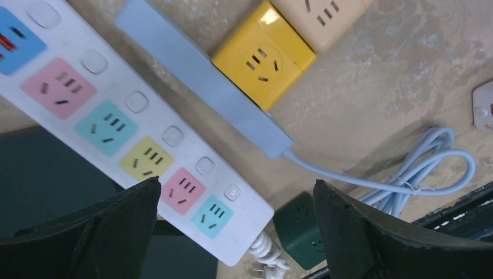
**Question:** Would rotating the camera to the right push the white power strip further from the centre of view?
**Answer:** Yes.

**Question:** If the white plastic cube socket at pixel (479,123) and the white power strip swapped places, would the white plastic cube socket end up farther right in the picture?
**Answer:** No.

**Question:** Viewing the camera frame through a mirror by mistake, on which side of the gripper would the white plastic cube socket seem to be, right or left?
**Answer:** Left.

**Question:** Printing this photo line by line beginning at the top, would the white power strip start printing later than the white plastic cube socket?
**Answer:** No.

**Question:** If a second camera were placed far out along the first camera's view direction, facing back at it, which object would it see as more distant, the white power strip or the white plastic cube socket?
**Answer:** The white power strip.

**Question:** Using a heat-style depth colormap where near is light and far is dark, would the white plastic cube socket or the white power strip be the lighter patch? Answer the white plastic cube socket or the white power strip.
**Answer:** The white power strip.

